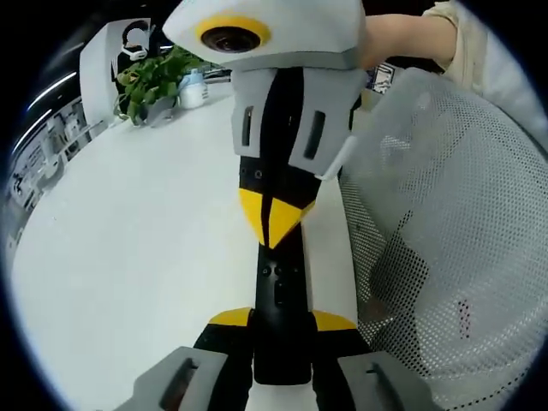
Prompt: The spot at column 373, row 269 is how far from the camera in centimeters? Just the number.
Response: 16.8

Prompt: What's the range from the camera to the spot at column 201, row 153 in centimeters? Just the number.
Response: 27.4

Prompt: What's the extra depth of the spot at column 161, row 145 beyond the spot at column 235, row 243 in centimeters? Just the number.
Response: 13.6

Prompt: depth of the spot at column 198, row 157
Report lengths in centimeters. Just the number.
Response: 26.5

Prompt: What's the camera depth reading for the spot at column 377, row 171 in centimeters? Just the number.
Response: 19.9

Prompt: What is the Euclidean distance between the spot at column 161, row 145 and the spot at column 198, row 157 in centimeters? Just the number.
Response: 14.2

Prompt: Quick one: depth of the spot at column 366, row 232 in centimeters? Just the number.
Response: 19.2

